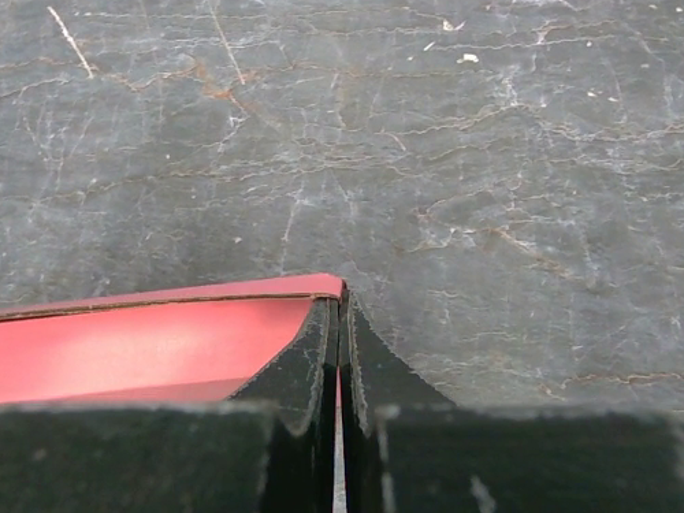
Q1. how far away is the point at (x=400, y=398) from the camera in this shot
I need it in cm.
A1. 8.0 centimeters

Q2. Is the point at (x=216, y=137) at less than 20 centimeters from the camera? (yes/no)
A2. No

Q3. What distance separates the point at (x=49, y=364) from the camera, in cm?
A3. 15.5 centimeters

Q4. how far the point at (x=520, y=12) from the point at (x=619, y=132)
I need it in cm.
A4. 8.9 centimeters

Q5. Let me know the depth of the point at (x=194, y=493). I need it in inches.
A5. 1.2 inches

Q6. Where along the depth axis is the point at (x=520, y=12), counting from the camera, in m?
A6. 0.290 meters

